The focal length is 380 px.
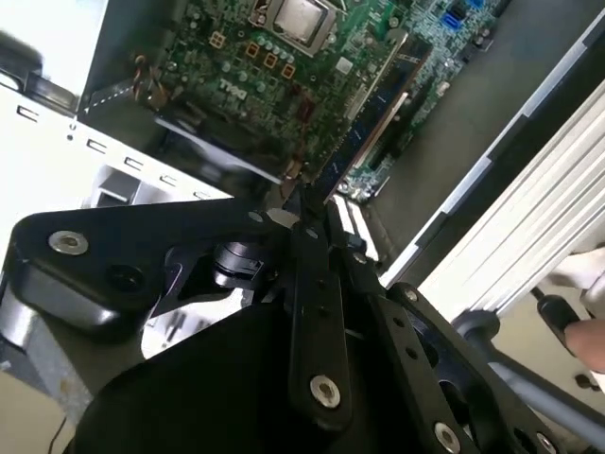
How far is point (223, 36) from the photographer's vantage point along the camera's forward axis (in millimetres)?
332

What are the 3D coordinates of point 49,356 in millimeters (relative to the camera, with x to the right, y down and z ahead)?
(-44, 23, 65)

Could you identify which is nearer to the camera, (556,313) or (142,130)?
(142,130)

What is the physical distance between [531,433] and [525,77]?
0.844ft

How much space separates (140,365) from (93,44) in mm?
210

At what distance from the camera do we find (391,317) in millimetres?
90

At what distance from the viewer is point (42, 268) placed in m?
0.06

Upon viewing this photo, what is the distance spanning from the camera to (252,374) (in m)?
0.07

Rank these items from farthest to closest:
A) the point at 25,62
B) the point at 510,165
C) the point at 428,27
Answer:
the point at 428,27, the point at 510,165, the point at 25,62

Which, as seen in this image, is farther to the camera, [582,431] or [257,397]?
[582,431]

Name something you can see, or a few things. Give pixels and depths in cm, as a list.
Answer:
- ram (373,113): 15.1 cm

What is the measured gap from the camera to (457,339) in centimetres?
10.1

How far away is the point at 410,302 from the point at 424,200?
0.21 meters

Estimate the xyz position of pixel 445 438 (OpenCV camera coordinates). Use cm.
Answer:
(2.4, 3.6, 6.3)

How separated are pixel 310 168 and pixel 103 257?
1.086 feet

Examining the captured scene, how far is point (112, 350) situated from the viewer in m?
0.07

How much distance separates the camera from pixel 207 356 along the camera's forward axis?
69 mm

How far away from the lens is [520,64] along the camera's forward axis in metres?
0.27
